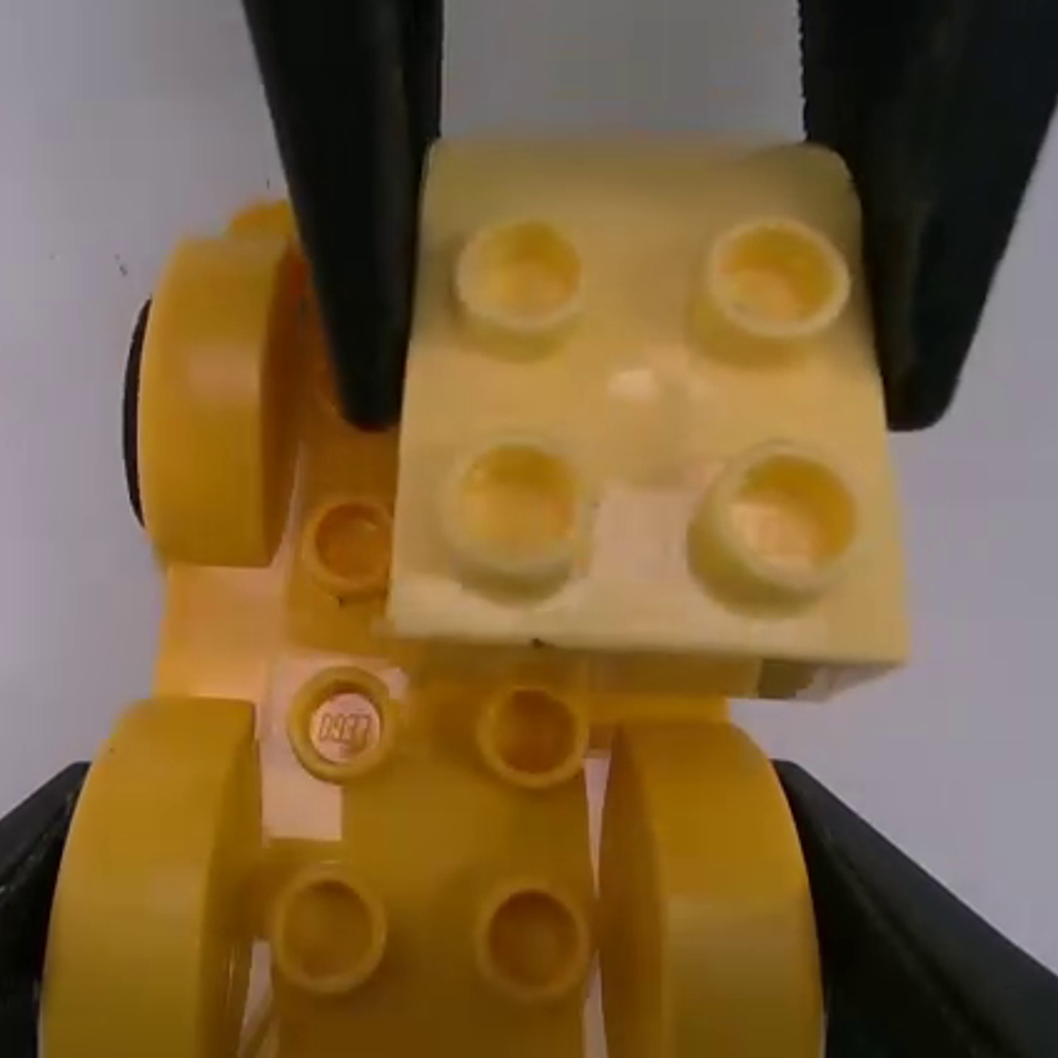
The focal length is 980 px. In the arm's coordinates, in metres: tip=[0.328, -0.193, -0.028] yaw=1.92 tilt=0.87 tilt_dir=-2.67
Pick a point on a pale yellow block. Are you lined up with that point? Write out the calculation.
Pale yellow block: pixel (647, 390)
Spot straight below the gripper: (429, 827)
Error right in the image ≈ 0.022 m
Error up in the image ≈ 0.025 m
Image right, in the arm's axes = (cos(yaw), sin(yaw)) = (cos(1.92), sin(1.92)) = (-0.342, 0.940)
Image up, in the arm's axes = (-sin(yaw), cos(yaw)) = (-0.940, -0.342)
Move = error right · image right + error up · image up = 0.022 · (-0.342, 0.940) + 0.025 · (-0.940, -0.342) = (-0.031, 0.012) m
New position = tip + move = (0.328, -0.193) + (-0.031, 0.012) = (0.297, -0.181) m
Distance to move = √((-0.031)² + 0.012²) = 0.033 m
Lined up (within 0.02 m)? 0.033 ≥ 0.02, so no
